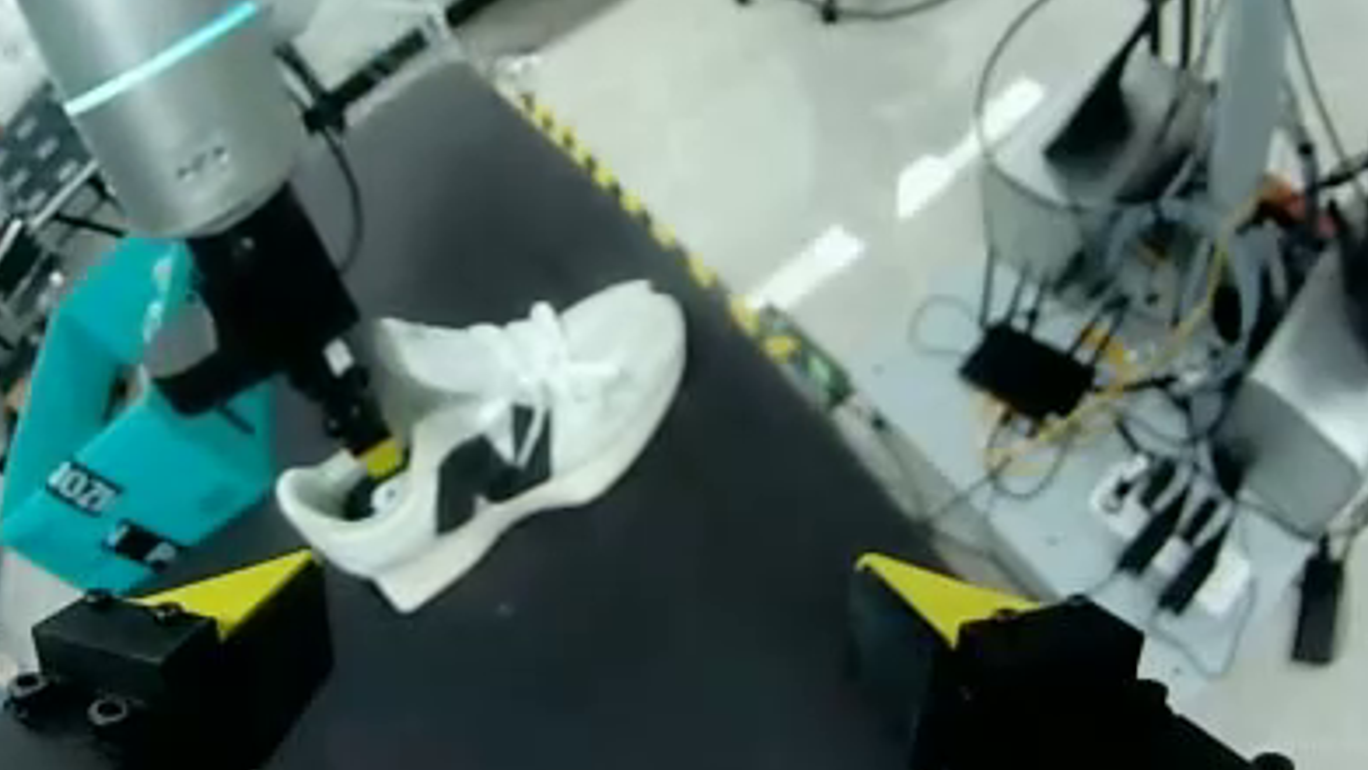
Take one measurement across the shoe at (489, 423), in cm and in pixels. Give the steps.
Physical size ≈ 13.6 cm
Edge pixels: (430, 327), (542, 509)
Size in the image = √((542 − 430)² + (509 − 327)²) = 214 px
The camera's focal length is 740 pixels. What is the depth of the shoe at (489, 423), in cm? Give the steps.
Depth = focal length × physical size ÷ size in the image = 740 × 13.6 ÷ 214 = 47.0 cm
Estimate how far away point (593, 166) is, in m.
2.085
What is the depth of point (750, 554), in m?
0.397
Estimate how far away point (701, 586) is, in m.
0.398
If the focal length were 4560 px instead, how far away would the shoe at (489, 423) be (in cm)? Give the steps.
Depth = focal length × physical size ÷ size in the image = 4560 × 13.6 ÷ 214 = 289.8 cm
